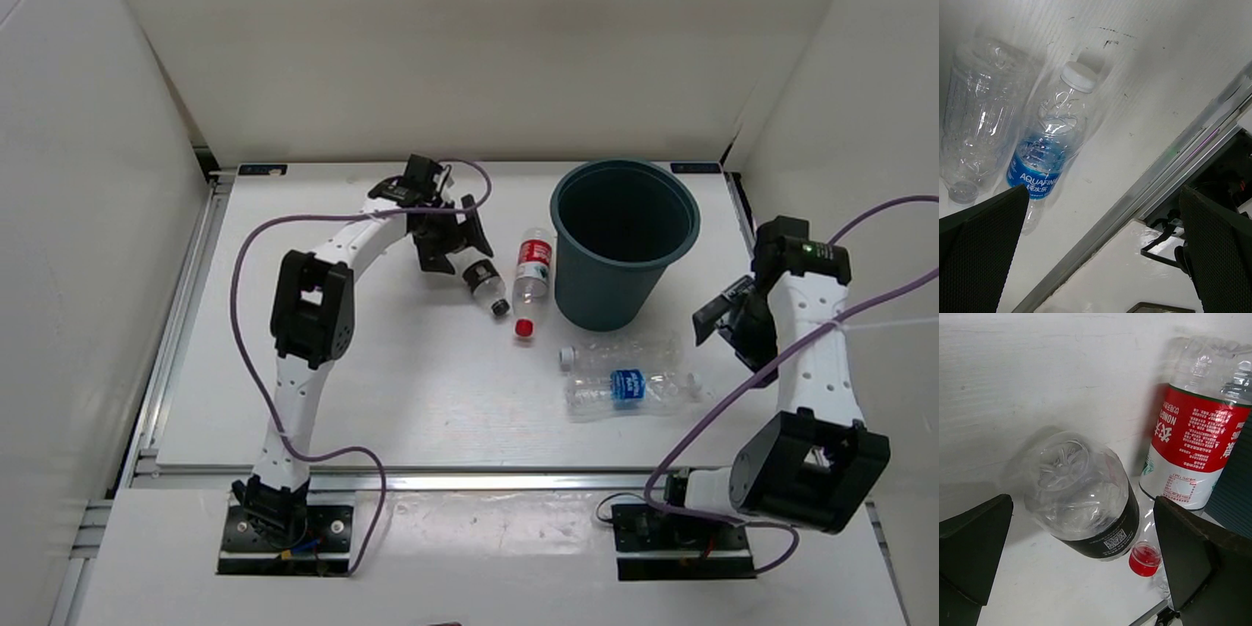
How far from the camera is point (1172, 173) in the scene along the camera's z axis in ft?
1.17

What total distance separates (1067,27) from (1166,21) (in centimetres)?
9.0

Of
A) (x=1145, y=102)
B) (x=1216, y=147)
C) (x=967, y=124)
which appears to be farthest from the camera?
(x=1216, y=147)

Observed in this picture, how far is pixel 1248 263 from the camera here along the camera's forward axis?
6.9 centimetres

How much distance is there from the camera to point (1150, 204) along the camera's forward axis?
1.284 feet

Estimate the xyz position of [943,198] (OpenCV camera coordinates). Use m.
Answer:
(-0.219, 0.061, 0.381)

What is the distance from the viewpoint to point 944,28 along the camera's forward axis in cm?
24.1

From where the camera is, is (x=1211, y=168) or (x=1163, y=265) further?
(x=1163, y=265)

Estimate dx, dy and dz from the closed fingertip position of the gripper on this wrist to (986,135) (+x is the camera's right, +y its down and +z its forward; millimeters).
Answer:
(-102, -38, 87)

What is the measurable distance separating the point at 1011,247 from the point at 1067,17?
198 mm

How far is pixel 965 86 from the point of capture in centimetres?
21.0

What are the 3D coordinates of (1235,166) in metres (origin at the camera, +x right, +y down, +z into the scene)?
(0.186, 0.013, 0.326)

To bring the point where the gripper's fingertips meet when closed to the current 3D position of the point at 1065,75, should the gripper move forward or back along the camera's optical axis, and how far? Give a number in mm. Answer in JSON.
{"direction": "forward", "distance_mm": 75}

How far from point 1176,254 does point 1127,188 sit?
0.355ft

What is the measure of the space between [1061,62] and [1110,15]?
0.06 metres

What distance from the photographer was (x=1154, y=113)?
0.28 meters

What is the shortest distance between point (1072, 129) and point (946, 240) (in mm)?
227

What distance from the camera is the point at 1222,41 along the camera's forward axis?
23.5 centimetres

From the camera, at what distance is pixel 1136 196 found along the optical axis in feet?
1.25

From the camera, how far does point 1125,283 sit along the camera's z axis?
523 millimetres

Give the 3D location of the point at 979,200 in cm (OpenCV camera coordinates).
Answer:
(-16.7, 6.4, 37.9)

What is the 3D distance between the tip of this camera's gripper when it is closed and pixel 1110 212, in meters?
0.25

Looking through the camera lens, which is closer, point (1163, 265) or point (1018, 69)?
point (1018, 69)

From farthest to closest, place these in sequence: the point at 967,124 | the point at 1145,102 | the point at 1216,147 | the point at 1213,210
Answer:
the point at 1216,147
the point at 1145,102
the point at 967,124
the point at 1213,210

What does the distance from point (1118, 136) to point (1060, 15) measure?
0.456 feet

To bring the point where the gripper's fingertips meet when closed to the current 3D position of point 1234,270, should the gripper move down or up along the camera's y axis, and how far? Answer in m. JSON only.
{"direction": "down", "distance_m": 0.018}

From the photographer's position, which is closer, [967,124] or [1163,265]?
[967,124]
